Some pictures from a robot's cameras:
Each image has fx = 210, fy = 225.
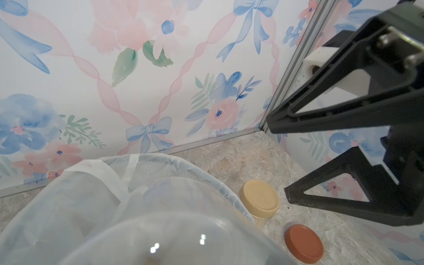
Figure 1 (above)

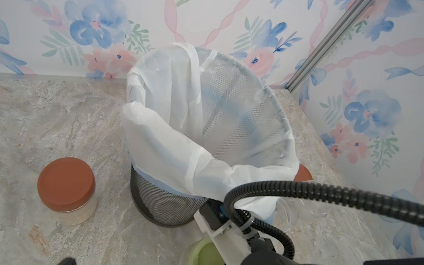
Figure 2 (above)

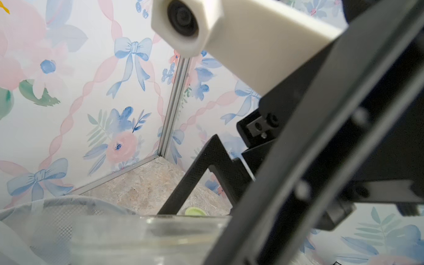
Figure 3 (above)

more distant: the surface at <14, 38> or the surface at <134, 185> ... The surface at <134, 185>
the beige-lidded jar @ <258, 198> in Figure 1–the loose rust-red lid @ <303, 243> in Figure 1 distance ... 171 millimeters
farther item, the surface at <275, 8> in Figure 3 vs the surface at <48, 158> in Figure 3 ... The surface at <48, 158> in Figure 3
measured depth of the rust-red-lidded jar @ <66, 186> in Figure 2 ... 283 millimeters
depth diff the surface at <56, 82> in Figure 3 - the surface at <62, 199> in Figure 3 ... 215 millimeters
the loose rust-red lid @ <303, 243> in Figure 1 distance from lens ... 509 millimeters
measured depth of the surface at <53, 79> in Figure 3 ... 402 millimeters
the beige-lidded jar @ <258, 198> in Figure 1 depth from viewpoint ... 449 millimeters
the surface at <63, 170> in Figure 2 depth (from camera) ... 292 millimeters
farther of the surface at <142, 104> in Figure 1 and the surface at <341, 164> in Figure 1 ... The surface at <142, 104> in Figure 1
